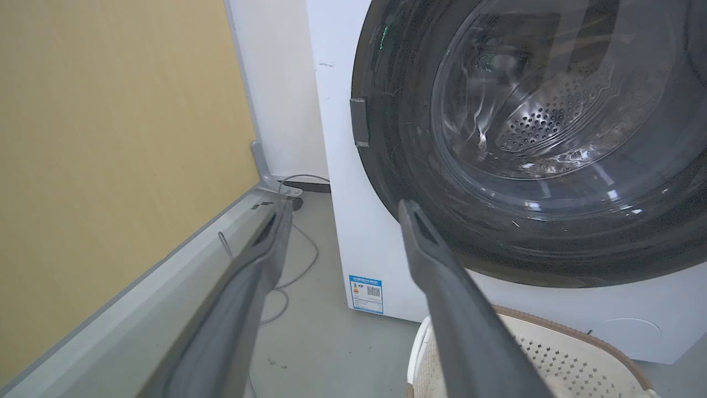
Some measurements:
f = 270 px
- What's the camera's distance to pixel 364,321?
- around 0.624 m
- please estimate depth for pixel 603,331
- around 0.440 m
- Please tell me the depth of pixel 570,94 as seen from the camera.
- around 0.332 m
- Which one is closer to the lens, pixel 408,308 or pixel 491,94, in this image?
- pixel 491,94
- Estimate the true distance between pixel 491,94 and pixel 603,331.
- around 0.454 m
